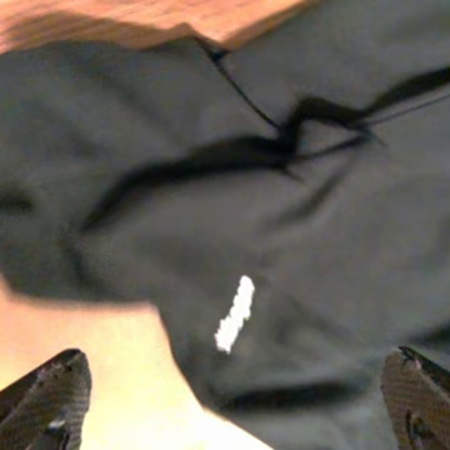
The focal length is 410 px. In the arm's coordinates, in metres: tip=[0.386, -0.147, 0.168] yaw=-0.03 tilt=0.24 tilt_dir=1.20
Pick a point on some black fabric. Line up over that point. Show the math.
Black fabric: at (378, 163)
Spot straight below the gripper: (216, 224)
Gap right in the image ≈ 0.104 m
Gap up in the image ≈ 0.035 m
Image right, in the arm's axes = (cos(yaw), sin(yaw)) = (cos(-0.03), sin(-0.03)) = (1.000, -0.030)
Image up, in the arm's axes = (-sin(yaw), cos(yaw)) = (0.030, 1.000)
Move = gap right * image right + gap up * image up = 0.104 * (1.000, -0.030) + 0.035 * (0.030, 1.000) = (0.105, 0.032) m
Target = tip + move = (0.386, -0.147) + (0.105, 0.032) = (0.491, -0.115) m
Length of the move = sqrt(0.105^2 + 0.032^2) = 0.110 m
Lined up to begin with (within 0.02 m)? 0.110 >= 0.02, so no
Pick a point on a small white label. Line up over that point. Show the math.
Small white label: at (230, 325)
Spot straight below the gripper: (216, 224)
Gap right in the image ≈ 0.009 m
Gap up in the image ≈ -0.077 m
Image right, in the arm's axes = (cos(yaw), sin(yaw)) = (cos(-0.03), sin(-0.03)) = (1.000, -0.030)
Image up, in the arm's axes = (-sin(yaw), cos(yaw)) = (0.030, 1.000)
Move = gap right * image right + gap up * image up = 0.009 * (1.000, -0.030) + (-0.077) * (0.030, 1.000) = (0.007, -0.077) m
Target = tip + move = (0.386, -0.147) + (0.007, -0.077) = (0.393, -0.224) m
Length of the move = sqrt(0.007^2 + (-0.077)^2) = 0.077 m
Lined up to begin with (within 0.02 m)? 0.077 >= 0.02, so no
